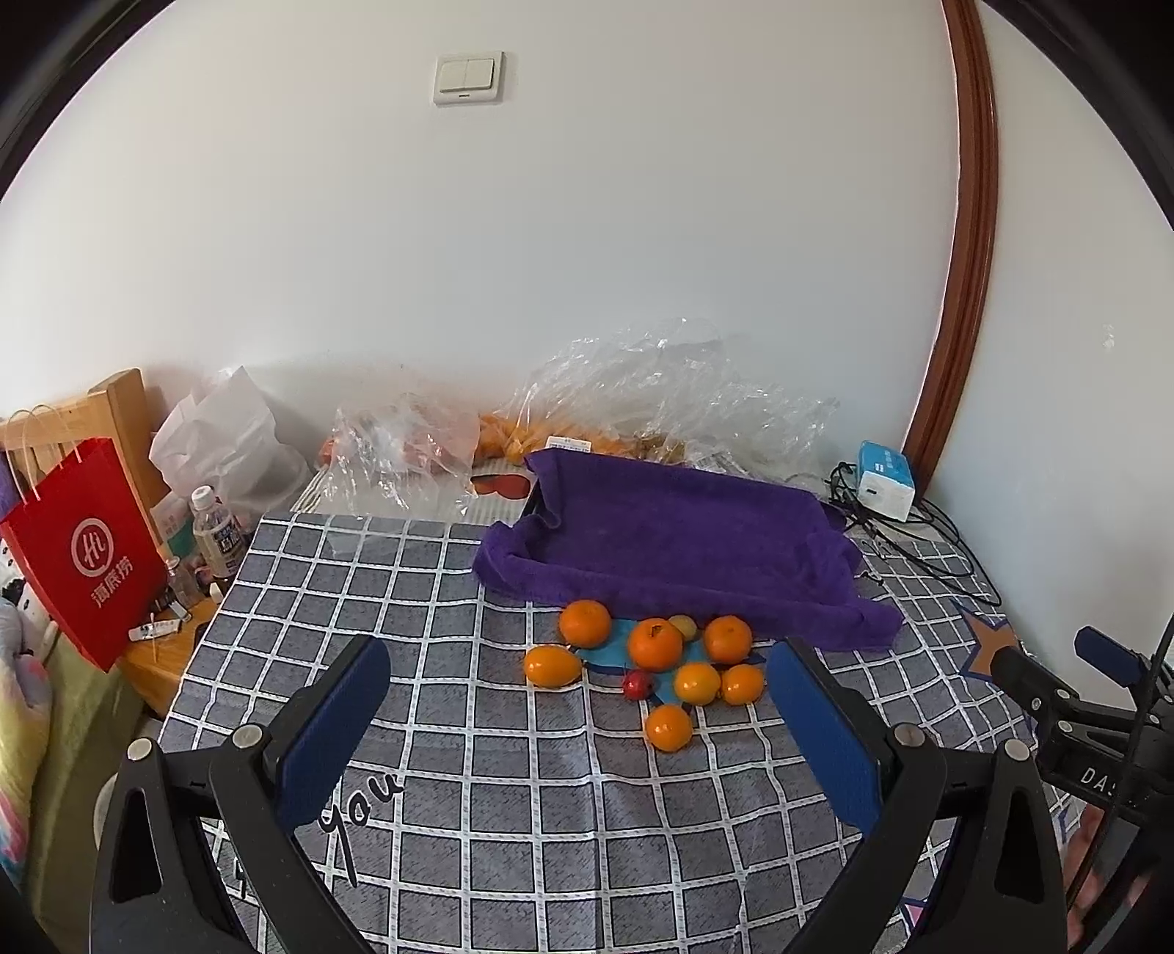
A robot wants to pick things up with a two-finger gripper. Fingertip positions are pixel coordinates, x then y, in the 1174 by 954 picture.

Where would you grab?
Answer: [[632, 715], [701, 749]]

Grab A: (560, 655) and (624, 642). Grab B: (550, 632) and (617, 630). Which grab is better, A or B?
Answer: B

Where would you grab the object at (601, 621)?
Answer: [[530, 633], [635, 623]]

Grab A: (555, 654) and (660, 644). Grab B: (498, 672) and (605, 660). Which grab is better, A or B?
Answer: B

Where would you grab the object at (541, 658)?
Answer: [[545, 636], [561, 708]]

